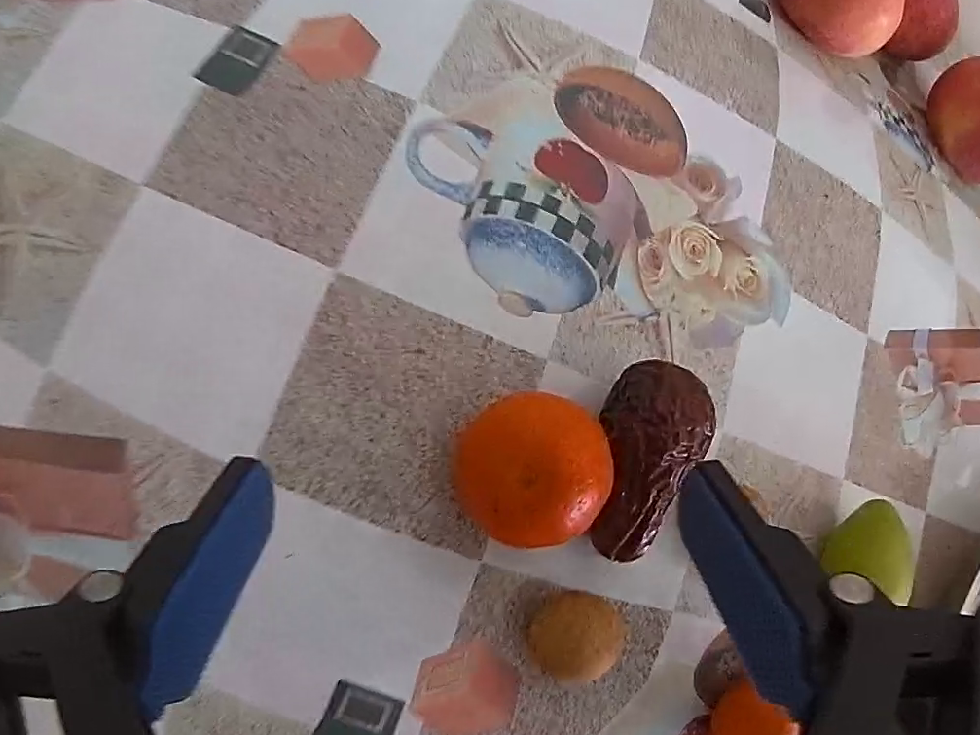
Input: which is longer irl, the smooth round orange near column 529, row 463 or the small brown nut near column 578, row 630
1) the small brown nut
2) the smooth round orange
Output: 2)
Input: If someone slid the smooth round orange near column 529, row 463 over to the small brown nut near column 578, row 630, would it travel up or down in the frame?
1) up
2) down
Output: 2)
